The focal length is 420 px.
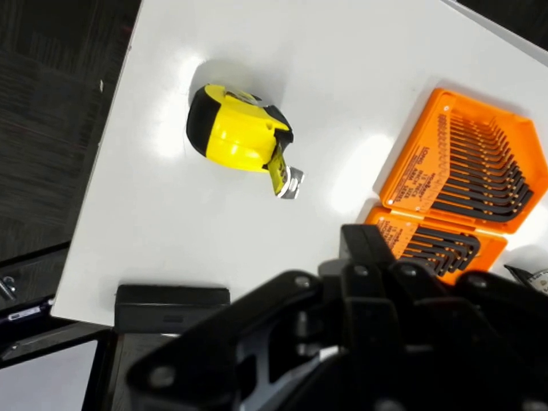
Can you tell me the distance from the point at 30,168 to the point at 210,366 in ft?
5.42

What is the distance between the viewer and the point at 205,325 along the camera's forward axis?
102 mm

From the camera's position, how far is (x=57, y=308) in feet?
1.53

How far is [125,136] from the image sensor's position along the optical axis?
0.38 metres

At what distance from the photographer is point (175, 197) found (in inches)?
16.61

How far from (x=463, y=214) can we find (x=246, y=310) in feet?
1.43

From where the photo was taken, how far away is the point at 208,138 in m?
0.32

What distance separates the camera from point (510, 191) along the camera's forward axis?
47.2cm

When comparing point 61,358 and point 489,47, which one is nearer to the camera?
point 489,47

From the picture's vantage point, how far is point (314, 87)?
38.3 centimetres

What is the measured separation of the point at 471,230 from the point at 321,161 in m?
0.21

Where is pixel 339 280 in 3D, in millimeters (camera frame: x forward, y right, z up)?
(126, 20, -23)

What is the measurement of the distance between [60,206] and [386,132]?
148.2cm

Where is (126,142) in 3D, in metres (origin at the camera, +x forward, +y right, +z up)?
(0.383, -0.134, 0.057)

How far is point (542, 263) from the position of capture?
568 mm

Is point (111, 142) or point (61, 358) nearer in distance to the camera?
point (111, 142)

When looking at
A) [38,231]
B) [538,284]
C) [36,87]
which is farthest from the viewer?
[38,231]

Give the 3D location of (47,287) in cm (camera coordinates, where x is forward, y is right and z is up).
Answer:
(171.7, -91.7, -33.2)

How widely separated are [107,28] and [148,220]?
1.09m

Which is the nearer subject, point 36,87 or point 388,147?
point 388,147

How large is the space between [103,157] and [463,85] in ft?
1.15

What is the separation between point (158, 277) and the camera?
18.53 inches

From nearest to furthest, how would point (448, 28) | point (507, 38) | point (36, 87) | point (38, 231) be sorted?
1. point (448, 28)
2. point (507, 38)
3. point (36, 87)
4. point (38, 231)
